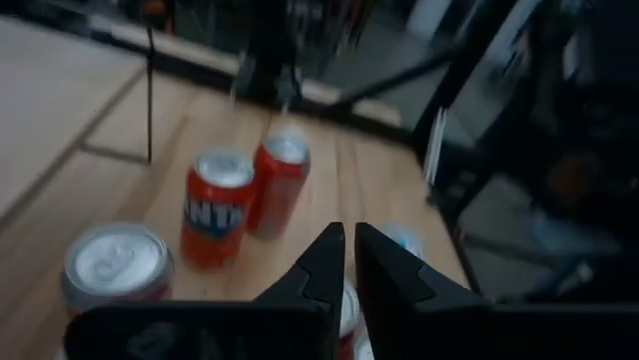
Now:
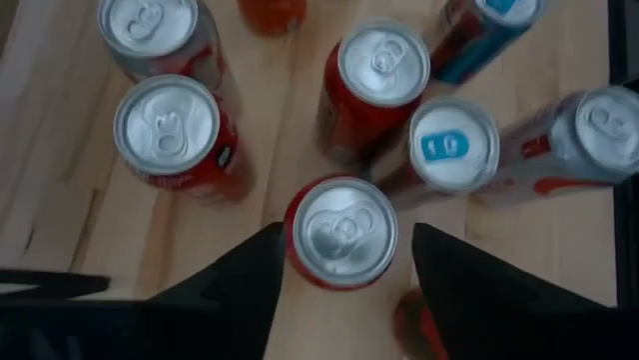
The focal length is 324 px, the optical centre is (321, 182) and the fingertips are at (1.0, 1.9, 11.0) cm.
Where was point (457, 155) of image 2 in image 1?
out of view
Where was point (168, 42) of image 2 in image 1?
[129, 283]
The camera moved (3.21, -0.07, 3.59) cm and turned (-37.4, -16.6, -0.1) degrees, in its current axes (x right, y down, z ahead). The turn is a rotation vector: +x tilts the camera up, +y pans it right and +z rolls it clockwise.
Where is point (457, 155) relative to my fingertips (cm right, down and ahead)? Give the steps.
In image 1: out of view, so can't triangulate
Estimated depth ≈ 16.8 cm
Right of the camera = (x - centre x) · depth / focal length = (457 - 321) · 16.8 / 324 = 7.1 cm
Down from the camera = (y - centre y) · depth / focal length = (155 - 182) · 16.8 / 324 = -1.4 cm
Offset = (right, down, depth) - fingertips = (7.1, -1.4, 16.8) - (1.0, 1.9, 11.0) = (6.1, -3.3, 5.8) cm
Between the fingers? no
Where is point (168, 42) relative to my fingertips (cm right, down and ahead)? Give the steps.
In image 1: (129, 283)
Lens distortion: small
With the camera's turn undone = (129, 283) rotated by (37.4, 16.6, 0.1) degrees = (240, 63)
Parallax in x = 240 - 168 = 72 px
Pixels from centre = 240 - 321 = -81 px
Depth = (focal length · move right - pixels from centre · move ahead) / parallax = (324 · 3.21 - (-81) · 3.59) / 72 = (1040.04 - (-290.79)) / 72 = 1330.83 / 72 = 18.5 cm
Right of the camera ≈ -8.9 cm
Down from the camera ≈ -8.1 cm
Offset = (right, down, depth) - fingertips = (-8.9, -8.1, 18.5) - (1.0, 1.9, 11.0) = (-9.9, -10.0, 7.5) cm
Between the fingers? no
